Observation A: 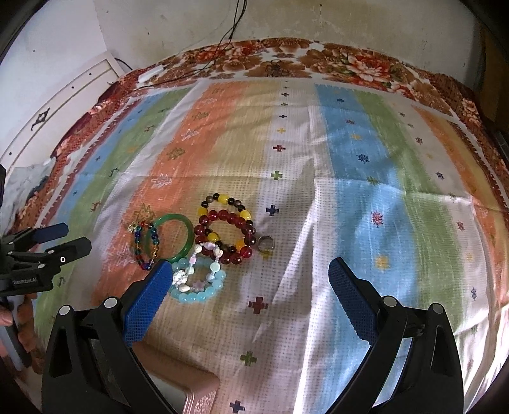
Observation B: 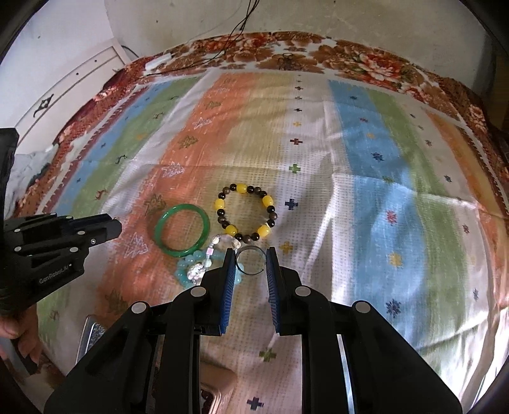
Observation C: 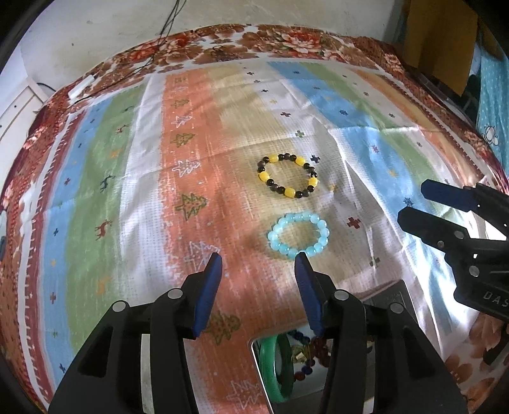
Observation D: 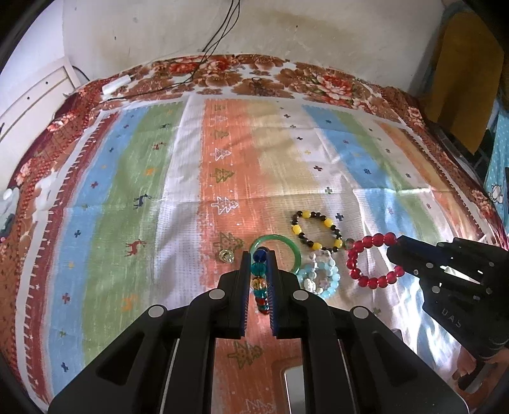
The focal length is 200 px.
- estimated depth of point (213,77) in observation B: 19.2 inches
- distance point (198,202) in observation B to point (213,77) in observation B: 17.9 inches
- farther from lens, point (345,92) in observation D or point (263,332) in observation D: Point (345,92) in observation D
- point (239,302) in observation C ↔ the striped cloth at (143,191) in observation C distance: 7.7 inches
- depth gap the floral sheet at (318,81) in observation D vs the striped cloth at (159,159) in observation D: 13.6 inches
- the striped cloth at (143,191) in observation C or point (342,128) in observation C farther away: Point (342,128) in observation C
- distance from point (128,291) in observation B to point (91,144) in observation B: 18.3 inches
